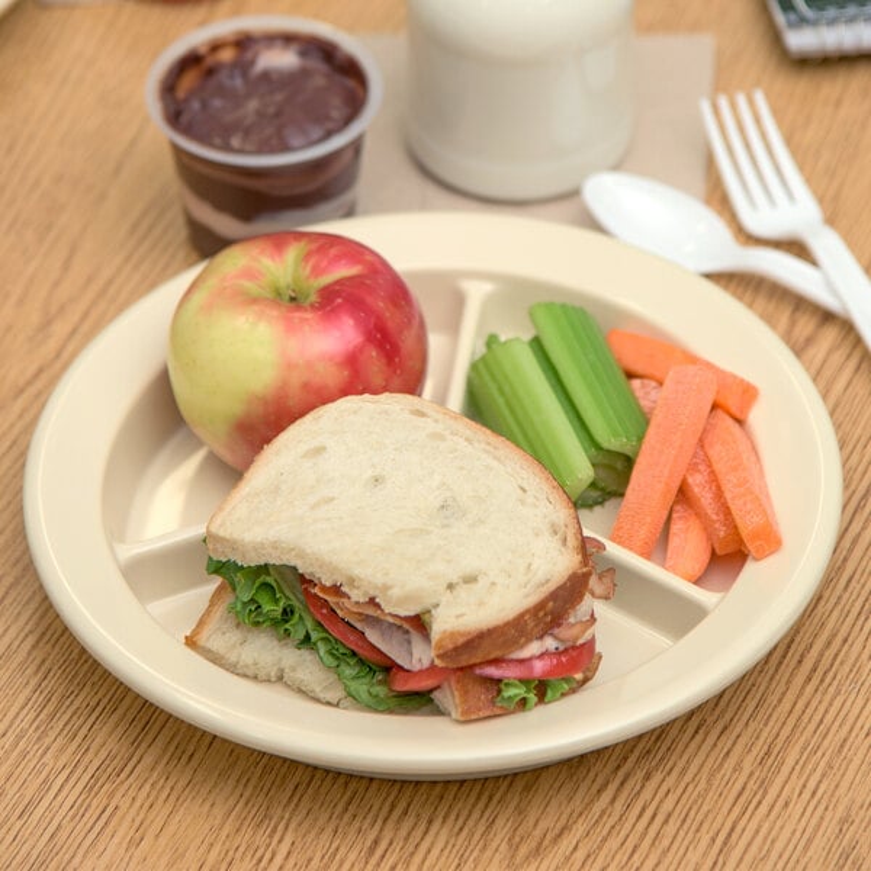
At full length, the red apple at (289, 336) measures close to 7.9 cm.
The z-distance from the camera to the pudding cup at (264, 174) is 75.2 cm.
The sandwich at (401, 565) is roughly 11.6 cm across.
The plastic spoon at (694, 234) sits 79.0 cm from the camera.
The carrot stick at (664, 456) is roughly 1.5 cm across.
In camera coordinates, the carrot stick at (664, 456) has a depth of 68.1 cm.
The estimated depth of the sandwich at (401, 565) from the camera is 60.8 cm.
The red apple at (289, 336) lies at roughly 66.3 cm from the camera.
